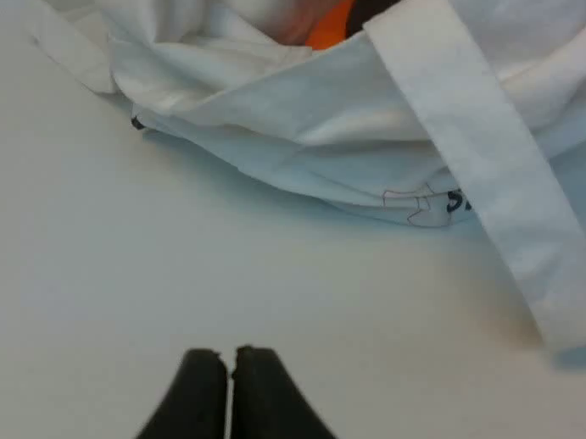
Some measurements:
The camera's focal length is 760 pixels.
### Given the spot at x=126, y=108 and the spot at x=307, y=380, return the one closer to the camera.
The spot at x=307, y=380.

### Given the spot at x=321, y=77 and the spot at x=449, y=297, return the one closer to the camera.
The spot at x=321, y=77.

### Given the spot at x=48, y=173 and the spot at x=394, y=89, return the one closer to the camera.
The spot at x=394, y=89.

### Need depth of the spot at x=154, y=58 from the camera. [millimetres] No need to be exact.
Roughly 304 millimeters.

### Not the pixel distance, the real one: how far is the spot at x=48, y=173 from the spot at x=154, y=58 in millimetres? No need to be exact.
Roughly 109 millimeters.

### I want to know how far the spot at x=321, y=77 is from the spot at x=394, y=89. [millimetres] No need to be exact.
Roughly 25 millimeters.

